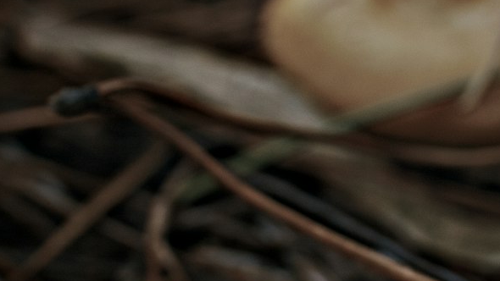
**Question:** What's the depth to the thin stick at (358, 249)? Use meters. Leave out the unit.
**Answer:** 0.150

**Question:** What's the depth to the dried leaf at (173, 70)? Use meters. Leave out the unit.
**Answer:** 0.210

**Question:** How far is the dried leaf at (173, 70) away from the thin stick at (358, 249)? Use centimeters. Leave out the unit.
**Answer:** 7.8

